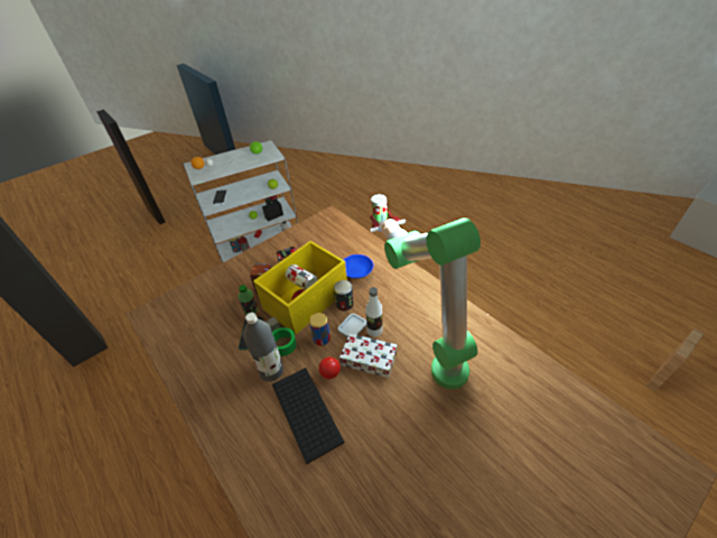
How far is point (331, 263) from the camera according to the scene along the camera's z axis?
5.365 ft

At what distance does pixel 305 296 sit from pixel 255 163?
1350mm

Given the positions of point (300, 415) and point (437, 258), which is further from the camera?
point (300, 415)

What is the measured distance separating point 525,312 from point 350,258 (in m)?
1.546

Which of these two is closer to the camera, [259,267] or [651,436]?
[651,436]

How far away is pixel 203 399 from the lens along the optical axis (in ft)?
4.452

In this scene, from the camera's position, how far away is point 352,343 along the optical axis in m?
1.426

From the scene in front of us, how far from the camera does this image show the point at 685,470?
1.131 metres

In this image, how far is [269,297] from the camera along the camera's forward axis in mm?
1491

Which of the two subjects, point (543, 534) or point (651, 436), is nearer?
point (543, 534)

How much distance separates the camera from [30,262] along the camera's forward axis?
82.21 inches

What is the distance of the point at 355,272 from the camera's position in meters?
1.748

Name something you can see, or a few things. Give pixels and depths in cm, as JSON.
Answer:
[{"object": "can", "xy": [300, 277], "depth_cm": 151.5}, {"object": "tray", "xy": [352, 325], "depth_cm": 154.6}, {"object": "bowl", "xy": [357, 266], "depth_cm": 177.7}]

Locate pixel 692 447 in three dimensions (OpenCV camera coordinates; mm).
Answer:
(1726, 922, 2045)

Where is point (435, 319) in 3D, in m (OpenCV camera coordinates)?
(0.300, 0.199, 1.550)

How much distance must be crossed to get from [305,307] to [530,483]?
910mm

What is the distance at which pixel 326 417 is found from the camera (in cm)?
127.4

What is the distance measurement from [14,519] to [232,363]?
1.609 m
